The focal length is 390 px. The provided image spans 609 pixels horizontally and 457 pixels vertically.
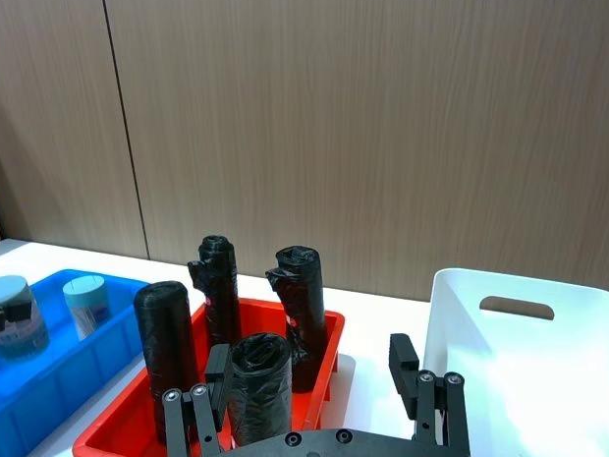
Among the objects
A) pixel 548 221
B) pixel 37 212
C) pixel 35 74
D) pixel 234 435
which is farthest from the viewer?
pixel 37 212

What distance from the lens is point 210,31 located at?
563mm

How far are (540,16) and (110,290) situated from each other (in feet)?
2.093

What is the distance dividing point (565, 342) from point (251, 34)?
1.840 ft

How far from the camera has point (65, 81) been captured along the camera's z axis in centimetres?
65.9

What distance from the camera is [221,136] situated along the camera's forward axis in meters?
0.617

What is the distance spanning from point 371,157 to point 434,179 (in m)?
0.093

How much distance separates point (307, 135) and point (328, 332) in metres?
0.289

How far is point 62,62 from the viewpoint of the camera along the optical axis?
2.121ft

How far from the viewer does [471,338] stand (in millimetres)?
480

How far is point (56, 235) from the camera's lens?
804 mm

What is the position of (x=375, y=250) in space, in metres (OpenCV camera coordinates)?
(0.111, 0.034, 0.606)

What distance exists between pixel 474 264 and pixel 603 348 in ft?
0.608

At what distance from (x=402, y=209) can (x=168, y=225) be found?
1.371 ft

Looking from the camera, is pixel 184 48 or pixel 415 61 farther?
pixel 184 48

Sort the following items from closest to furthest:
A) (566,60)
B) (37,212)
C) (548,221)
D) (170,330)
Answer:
1. (170,330)
2. (566,60)
3. (548,221)
4. (37,212)

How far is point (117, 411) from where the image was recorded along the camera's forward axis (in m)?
0.324

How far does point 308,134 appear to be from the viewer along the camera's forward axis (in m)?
0.573

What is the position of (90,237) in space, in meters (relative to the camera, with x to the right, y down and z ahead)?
(-0.434, 0.018, 0.778)

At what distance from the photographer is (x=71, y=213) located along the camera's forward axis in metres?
0.769

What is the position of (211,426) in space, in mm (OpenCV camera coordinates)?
(-30, 63, 123)

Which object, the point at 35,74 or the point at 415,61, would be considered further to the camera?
the point at 35,74

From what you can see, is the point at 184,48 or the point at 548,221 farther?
the point at 184,48
